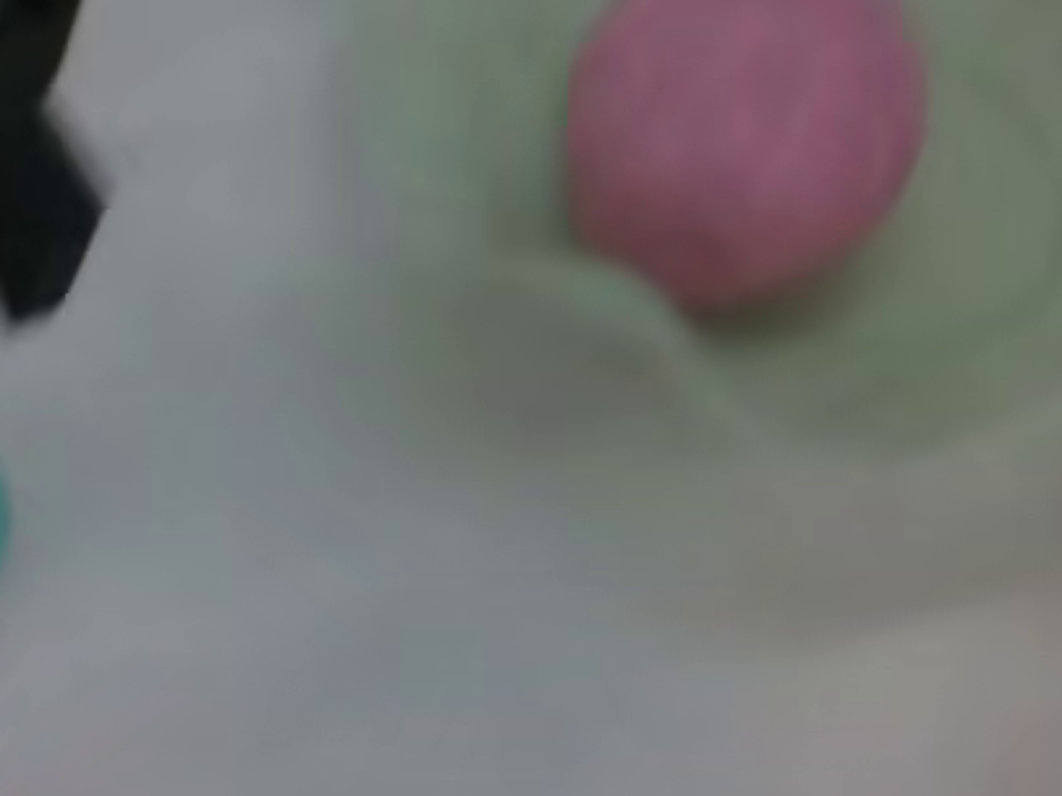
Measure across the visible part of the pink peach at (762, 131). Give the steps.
True span ~ 6.0 cm
Edges: (597, 24), (885, 211)
Span in pixels = sqrt((885 - 597)**2 + (211 - 24)**2) = 343 px
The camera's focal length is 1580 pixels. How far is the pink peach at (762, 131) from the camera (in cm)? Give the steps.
Depth = focal length * true span / span in pixels = 1580 * 6.0 / 343 = 27.6 cm
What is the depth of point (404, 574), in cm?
26.8
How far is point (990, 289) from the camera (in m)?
0.311
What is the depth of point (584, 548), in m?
0.273
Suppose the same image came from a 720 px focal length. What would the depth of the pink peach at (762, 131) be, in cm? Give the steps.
Depth = focal length * true span / span in pixels = 720 * 6.0 / 343 = 12.6 cm
